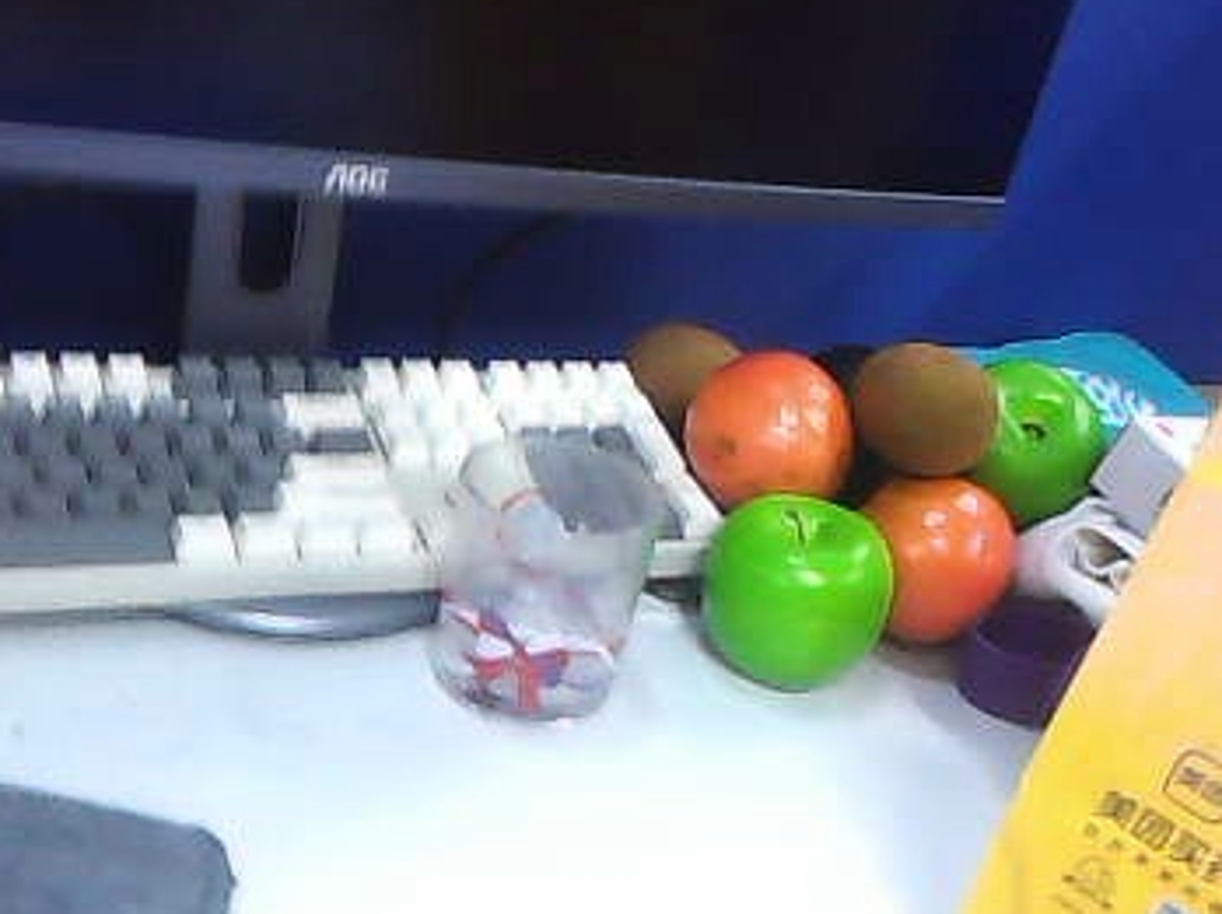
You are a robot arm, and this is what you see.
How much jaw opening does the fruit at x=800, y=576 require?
7.9 cm
